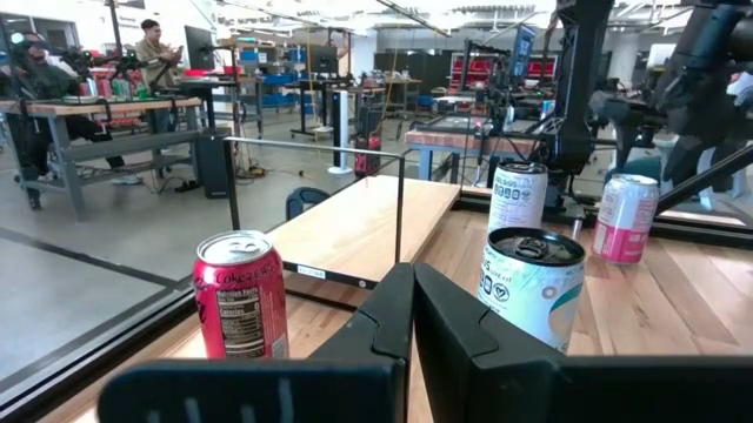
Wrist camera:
Operator: The white-and-pink can near (631, 189) — real length, in centimeters?
Robot: 12.8
Operator: What depth does the camera see the white-and-pink can near (631, 189) at, in centimeters?
Robot: 51.6
